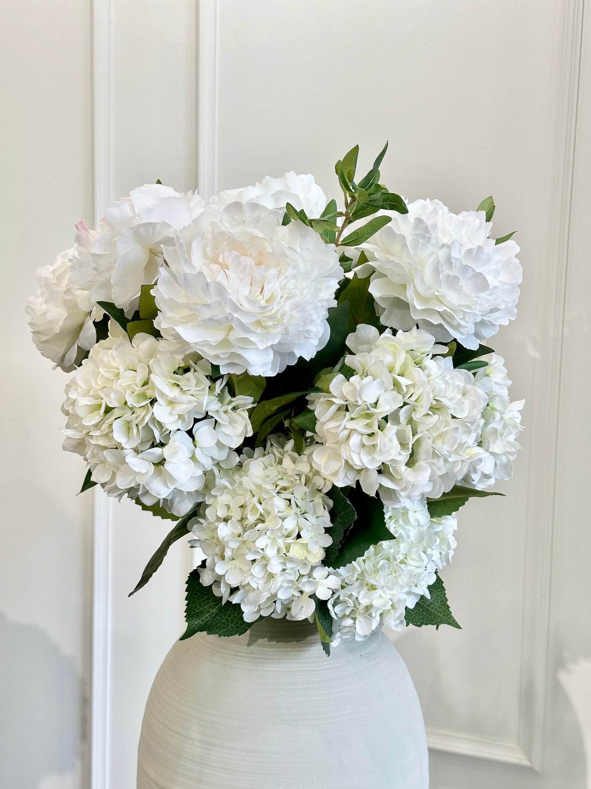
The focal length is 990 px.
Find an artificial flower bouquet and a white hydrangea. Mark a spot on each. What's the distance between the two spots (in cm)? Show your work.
Artificial flower bouquet: pixel (291, 389), depth ≈ 97.6 cm
White hydrangea: pixel (152, 421), depth ≈ 87.0 cm
Gap across the image ≈ 12.6 cm
Depth gap = 97.6 − 87.0 = 10.6 cm
Straight-line distance = √(gap across the image² + depth gap²) = √(12.6² + 10.6²) = 16.5 cm
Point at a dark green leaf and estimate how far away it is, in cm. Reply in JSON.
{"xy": [165, 548], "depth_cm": 100.9}
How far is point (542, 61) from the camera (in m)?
1.348
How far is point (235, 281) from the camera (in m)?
0.838
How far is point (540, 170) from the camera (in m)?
1.358
